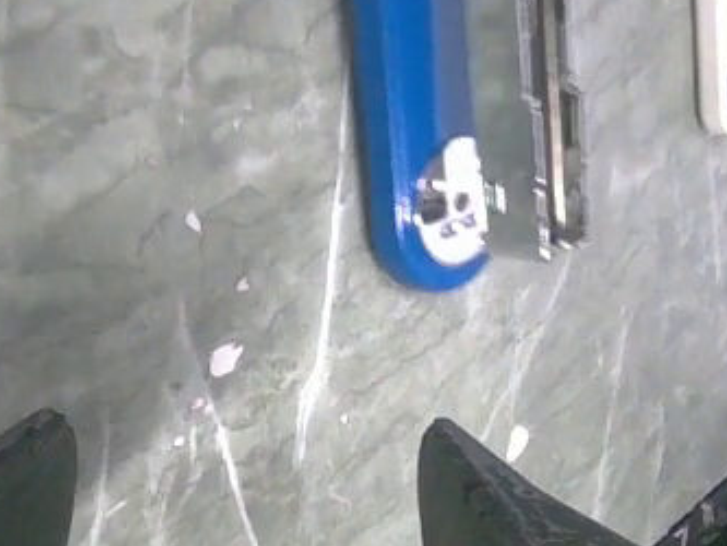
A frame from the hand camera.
I want to know how far pixel <97, 193> is from pixel <675, 368>. Report lengths in mm. Roughly is fine. Use a full sentence.

The direct distance between pixel <97, 193> and pixel <675, 368> works out to 225 millimeters.

Find which of pixel <470, 287> and pixel <20, 247> lies farther from the camera. Use a full sentence.

Out of pixel <470, 287> and pixel <20, 247>, the one further from the camera is pixel <470, 287>.

What's the camera's distance to pixel <675, 368> (mm)? Roughly is fine. Tell me briefly.

From the lens, pixel <675, 368> is about 324 millimeters away.

Which object has the greater depth, pixel <97, 193> or pixel <629, 31>? Use a full sentence.

Seen from the camera, of pixel <97, 193> and pixel <629, 31> the further one is pixel <629, 31>.

What is the depth value of pixel <162, 490> (mm)? Roughly is fine. Tell me briefly.

The image puts pixel <162, 490> at a depth of 180 millimeters.

how about pixel <276, 267>, is it farther than 300 millimeters from the camera
(Y/N)

N

